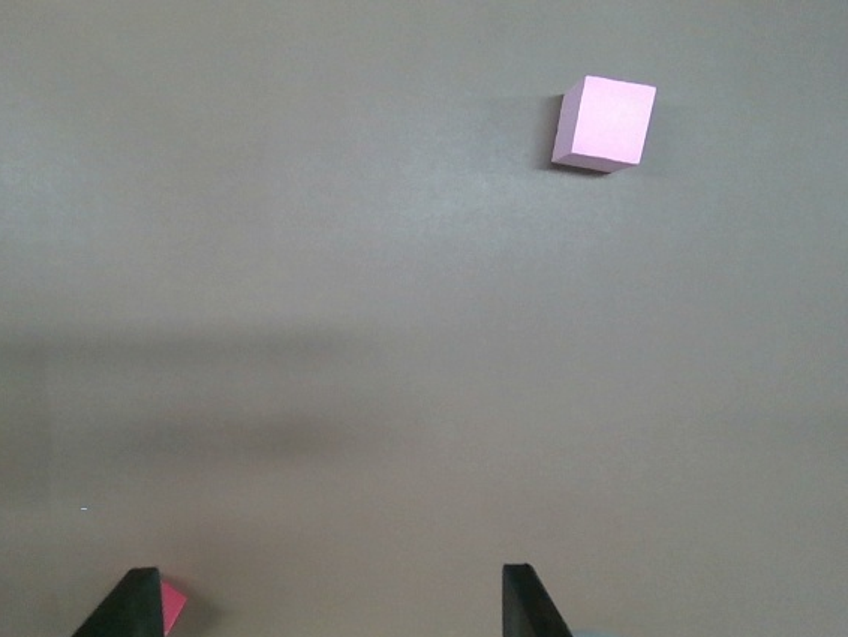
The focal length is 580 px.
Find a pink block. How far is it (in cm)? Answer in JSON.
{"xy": [606, 113], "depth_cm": 47.5}
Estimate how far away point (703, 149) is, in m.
0.532
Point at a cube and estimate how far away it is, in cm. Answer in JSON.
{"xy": [174, 600], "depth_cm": 61.0}
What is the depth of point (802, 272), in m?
0.551
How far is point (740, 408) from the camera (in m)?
0.577
